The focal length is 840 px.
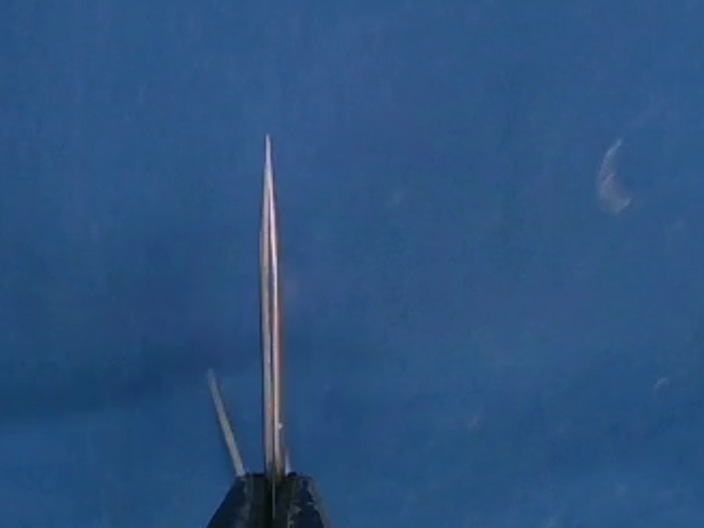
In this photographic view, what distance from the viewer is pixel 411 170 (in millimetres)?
188

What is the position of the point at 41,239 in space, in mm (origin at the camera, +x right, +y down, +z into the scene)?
(-64, -5, 171)

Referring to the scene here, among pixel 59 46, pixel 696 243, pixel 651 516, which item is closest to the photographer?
pixel 59 46

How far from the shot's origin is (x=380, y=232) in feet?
0.626

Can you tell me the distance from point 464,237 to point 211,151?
6.2 centimetres

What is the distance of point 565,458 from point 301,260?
0.324 ft

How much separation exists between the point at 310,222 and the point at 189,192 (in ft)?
0.089

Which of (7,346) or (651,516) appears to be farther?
(651,516)

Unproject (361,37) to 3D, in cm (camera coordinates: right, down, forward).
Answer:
(0.2, -4.6, 17.5)

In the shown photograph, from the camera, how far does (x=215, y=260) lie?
0.182 m

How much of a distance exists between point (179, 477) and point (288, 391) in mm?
34

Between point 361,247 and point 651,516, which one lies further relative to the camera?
point 651,516

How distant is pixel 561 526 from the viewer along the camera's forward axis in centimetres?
24.1

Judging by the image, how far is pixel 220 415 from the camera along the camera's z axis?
0.642 feet

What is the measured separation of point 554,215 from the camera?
202 millimetres

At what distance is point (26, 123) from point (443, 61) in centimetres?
8.5

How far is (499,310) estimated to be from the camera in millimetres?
207

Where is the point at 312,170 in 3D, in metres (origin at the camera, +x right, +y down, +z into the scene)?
(-0.009, -0.020, 0.182)

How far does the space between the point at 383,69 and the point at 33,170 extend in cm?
7.4

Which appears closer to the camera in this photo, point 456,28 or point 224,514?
point 224,514

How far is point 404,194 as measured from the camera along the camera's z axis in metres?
0.189

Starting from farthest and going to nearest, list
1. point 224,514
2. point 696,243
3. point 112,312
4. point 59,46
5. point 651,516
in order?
point 651,516 → point 696,243 → point 112,312 → point 59,46 → point 224,514

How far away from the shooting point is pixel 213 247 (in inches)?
7.14
